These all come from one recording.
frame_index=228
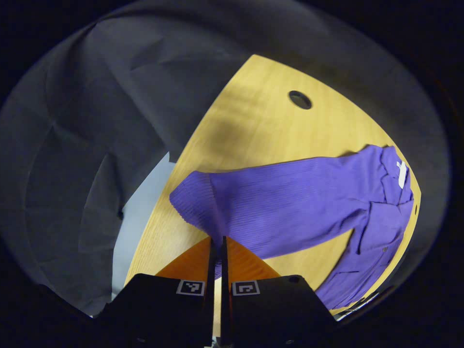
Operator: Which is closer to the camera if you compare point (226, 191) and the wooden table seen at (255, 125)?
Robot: point (226, 191)
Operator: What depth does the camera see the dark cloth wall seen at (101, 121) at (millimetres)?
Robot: 338
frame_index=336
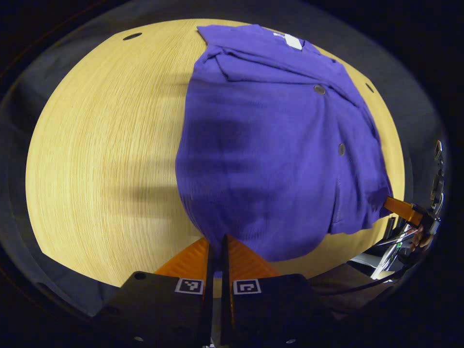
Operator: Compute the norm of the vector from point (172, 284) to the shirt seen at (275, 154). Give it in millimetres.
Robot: 172
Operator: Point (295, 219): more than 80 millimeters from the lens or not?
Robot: Yes.
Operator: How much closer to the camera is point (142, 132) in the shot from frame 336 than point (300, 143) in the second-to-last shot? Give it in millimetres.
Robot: 76
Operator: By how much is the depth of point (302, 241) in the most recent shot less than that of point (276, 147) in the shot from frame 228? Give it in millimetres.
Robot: 57
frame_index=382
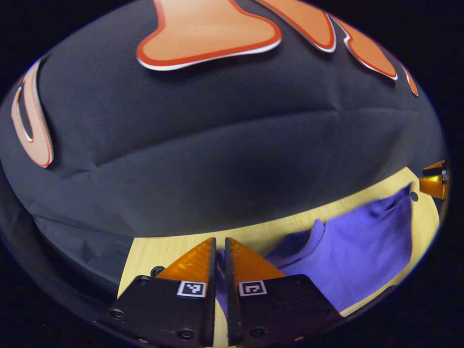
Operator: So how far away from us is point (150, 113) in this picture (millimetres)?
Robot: 122
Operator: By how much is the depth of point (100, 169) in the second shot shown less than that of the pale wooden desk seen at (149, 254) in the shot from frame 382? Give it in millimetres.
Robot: 199
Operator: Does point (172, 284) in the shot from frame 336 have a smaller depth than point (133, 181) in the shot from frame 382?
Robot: Yes.
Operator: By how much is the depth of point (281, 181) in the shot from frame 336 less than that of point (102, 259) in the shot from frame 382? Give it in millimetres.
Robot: 183
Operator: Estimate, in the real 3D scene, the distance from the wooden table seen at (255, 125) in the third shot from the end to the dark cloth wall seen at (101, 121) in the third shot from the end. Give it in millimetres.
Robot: 480
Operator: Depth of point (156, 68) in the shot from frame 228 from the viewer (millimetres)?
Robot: 309
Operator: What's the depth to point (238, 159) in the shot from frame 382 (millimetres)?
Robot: 182
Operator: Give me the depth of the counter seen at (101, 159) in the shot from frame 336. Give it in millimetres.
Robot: 152
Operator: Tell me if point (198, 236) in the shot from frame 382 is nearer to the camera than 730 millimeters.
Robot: Yes.
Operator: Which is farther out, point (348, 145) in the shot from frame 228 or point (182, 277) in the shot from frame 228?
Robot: point (348, 145) in the shot from frame 228
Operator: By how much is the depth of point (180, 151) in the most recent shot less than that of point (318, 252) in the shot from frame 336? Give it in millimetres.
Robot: 47
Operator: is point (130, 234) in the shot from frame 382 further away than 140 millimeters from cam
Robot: Yes.
